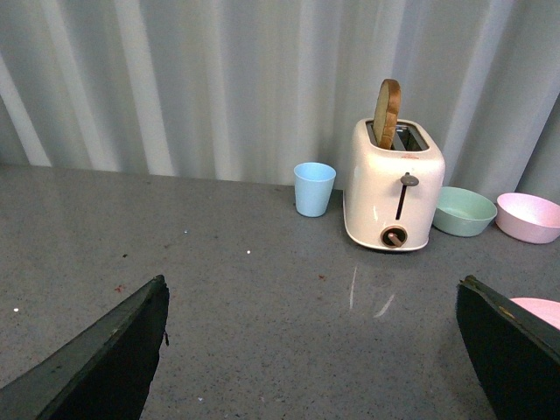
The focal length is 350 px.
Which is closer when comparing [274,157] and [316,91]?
[316,91]

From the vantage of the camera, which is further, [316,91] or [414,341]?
[316,91]

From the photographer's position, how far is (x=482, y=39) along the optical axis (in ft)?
1.874

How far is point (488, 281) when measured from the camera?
51.8 cm

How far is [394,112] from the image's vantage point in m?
0.531

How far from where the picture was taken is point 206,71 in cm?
65.3

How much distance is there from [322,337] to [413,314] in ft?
0.431

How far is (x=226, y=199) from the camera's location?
70.4cm

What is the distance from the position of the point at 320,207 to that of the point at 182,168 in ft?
1.110

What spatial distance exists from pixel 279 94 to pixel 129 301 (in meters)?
0.647

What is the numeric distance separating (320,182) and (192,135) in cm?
31.8

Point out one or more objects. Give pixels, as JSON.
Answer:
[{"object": "pink plate", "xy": [538, 308]}]

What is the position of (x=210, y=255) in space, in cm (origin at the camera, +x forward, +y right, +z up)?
(54.9, -10.9, -6.3)

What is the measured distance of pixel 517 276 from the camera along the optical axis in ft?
1.742

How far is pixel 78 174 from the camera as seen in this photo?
2.580ft

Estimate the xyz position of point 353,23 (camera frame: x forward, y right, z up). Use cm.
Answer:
(61.1, 13.1, 33.8)

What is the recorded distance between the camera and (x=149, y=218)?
0.635 metres
